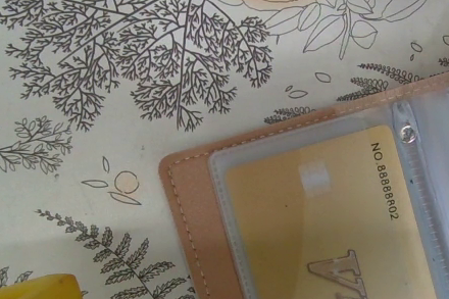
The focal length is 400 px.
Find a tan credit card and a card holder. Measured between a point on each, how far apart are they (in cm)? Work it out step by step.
Tan credit card: pixel (325, 217), depth ≈ 12.2 cm
Card holder: pixel (209, 180), depth ≈ 12.3 cm
Offset in the image plane ≈ 3.7 cm
Depth offset = 12.3 − 12.2 = 0.1 cm
Straight-line distance = √(offset in the image plane² + depth offset²) = √(3.7² + 0.1²) = 3.7 cm
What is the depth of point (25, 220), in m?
0.12
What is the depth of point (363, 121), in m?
0.13
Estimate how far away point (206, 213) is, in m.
0.12
